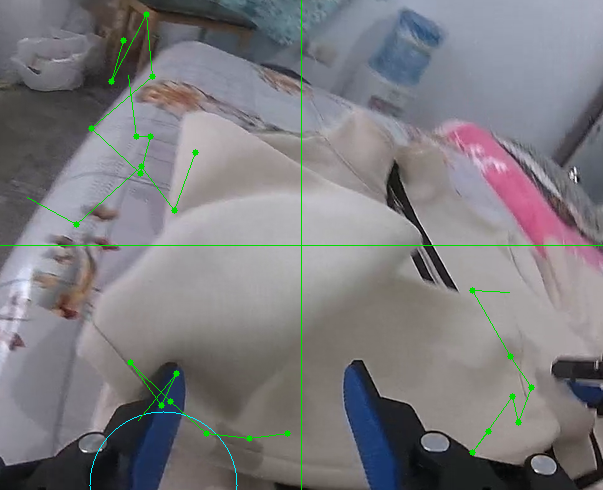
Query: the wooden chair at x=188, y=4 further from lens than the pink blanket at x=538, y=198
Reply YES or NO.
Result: YES
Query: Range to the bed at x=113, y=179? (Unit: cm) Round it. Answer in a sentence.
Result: The depth is 24 centimeters.
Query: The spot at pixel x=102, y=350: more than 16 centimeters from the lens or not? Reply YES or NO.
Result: NO
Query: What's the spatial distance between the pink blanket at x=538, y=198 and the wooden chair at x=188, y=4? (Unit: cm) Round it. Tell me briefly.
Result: roughly 129 centimeters
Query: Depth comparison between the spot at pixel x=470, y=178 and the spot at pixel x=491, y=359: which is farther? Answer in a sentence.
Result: That would be the spot at pixel x=470, y=178.
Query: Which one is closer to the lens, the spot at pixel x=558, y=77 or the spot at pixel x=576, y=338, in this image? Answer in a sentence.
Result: Pretty sure it's the spot at pixel x=576, y=338.
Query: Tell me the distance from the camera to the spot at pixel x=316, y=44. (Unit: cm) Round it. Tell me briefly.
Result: Approximately 185 centimeters.
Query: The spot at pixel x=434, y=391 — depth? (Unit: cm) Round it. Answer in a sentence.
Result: It's about 21 centimeters away.
